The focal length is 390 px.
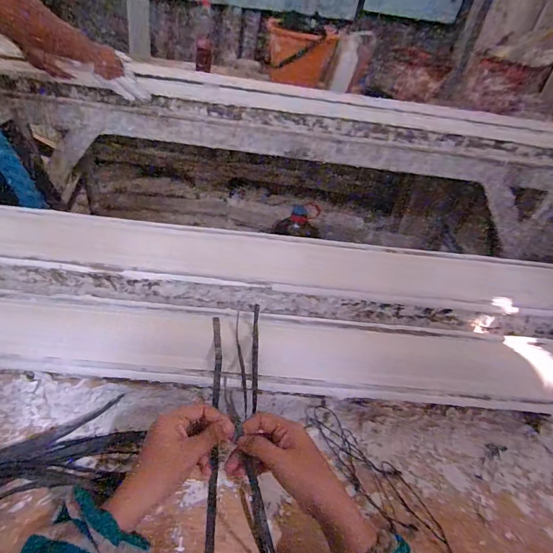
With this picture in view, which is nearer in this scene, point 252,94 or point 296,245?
point 296,245

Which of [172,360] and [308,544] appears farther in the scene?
[172,360]

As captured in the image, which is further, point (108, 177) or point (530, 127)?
point (108, 177)

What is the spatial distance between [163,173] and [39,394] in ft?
7.03

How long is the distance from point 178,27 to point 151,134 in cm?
95.5

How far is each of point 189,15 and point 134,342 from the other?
6.681 feet

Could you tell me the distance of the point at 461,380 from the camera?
0.53 metres

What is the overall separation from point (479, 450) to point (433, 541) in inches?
6.13

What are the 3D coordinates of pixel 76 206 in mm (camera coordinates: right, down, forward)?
(-1091, -364, 2071)

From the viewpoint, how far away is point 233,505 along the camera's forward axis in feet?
1.28

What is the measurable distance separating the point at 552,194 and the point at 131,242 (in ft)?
5.23

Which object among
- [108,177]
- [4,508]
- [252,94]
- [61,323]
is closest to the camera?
[4,508]

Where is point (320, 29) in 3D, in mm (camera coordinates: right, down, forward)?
(140, -868, 1609)

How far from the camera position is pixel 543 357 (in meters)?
0.59

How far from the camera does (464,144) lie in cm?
150.3

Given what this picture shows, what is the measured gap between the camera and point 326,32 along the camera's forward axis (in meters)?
1.60

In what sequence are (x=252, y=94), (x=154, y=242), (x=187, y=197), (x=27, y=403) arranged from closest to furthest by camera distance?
1. (x=27, y=403)
2. (x=154, y=242)
3. (x=252, y=94)
4. (x=187, y=197)

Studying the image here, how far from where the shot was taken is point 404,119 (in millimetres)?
1380

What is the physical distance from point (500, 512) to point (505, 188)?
1454mm

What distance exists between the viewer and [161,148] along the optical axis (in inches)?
92.13

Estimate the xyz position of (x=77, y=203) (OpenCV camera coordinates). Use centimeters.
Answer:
(-108.2, -38.2, 206.5)

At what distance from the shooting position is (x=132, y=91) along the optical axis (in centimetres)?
112.6

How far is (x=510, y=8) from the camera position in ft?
6.65
